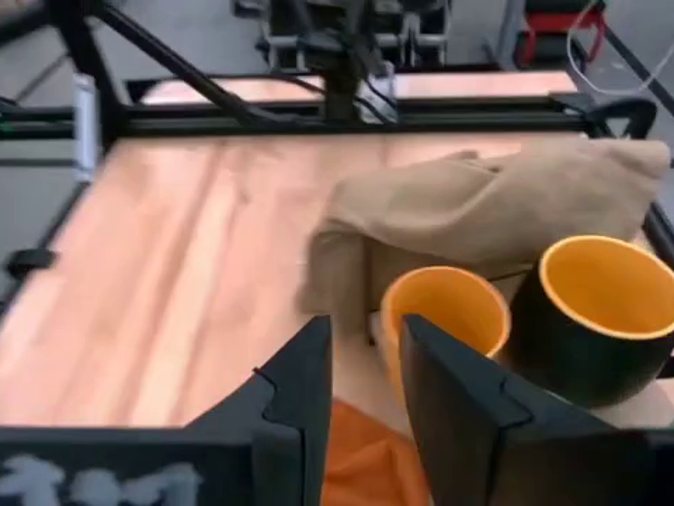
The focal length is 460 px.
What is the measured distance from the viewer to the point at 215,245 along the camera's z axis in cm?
54.8

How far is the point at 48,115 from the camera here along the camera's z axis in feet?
2.39

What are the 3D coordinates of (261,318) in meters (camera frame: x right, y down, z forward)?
(-0.079, 0.068, 0.471)

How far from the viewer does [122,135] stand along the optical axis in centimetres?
71.8

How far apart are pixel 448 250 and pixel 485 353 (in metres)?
0.07

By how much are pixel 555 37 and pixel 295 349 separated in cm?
275.8

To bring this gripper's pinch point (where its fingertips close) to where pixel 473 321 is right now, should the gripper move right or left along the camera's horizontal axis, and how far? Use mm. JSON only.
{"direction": "right", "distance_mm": 87}

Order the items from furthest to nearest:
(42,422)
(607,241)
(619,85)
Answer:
(619,85) > (42,422) > (607,241)

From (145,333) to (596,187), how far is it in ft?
1.42

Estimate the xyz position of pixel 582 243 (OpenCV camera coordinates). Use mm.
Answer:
(173, -6, 324)

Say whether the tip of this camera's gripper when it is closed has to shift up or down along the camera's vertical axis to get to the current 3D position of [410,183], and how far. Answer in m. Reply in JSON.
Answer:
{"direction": "up", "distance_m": 0.067}

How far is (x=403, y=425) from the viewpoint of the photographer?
0.39 meters

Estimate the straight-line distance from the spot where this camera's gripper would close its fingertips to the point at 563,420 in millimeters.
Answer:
55

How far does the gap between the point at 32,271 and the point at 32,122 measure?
0.33 meters

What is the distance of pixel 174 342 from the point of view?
0.46 metres

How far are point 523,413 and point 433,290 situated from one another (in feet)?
0.86

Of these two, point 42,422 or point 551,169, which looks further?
point 42,422

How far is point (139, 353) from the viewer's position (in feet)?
1.47

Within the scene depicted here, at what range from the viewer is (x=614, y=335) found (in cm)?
26.9

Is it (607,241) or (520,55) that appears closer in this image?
(607,241)

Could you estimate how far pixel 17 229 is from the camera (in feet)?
5.92

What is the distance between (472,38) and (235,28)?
137.6 centimetres

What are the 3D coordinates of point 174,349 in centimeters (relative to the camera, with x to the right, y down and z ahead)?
(-16.4, 9.7, 44.9)

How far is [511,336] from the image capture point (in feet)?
1.10

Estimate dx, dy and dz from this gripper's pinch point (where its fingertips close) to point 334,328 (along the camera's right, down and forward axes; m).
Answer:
(-0.009, 0.053, 0.322)

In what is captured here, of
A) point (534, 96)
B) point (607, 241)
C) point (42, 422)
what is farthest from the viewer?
point (534, 96)

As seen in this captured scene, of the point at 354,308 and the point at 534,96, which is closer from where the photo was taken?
the point at 354,308
